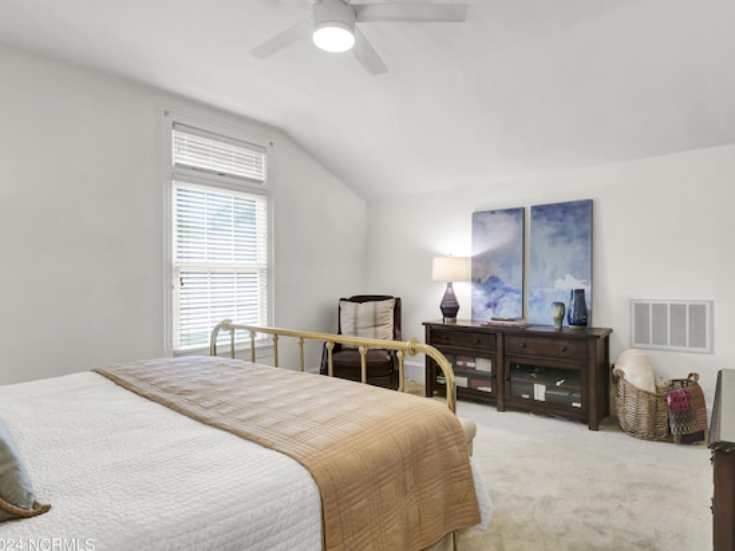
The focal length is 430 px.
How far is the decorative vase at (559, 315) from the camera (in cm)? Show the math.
Opposite edges: (558, 301), (558, 330)
True size ≈ 23.2 cm
Size in pixels = 330 - 301 = 29 px
Depth = focal length × true size / size in pixels = 430 × 23.2 / 29 = 344.0 cm
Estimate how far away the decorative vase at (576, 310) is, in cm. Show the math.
Opposite edges: (577, 288), (577, 326)
True size ≈ 30.8 cm
Size in pixels = 326 - 288 = 38 px
Depth = focal length × true size / size in pixels = 430 × 30.8 / 38 = 348.5 cm
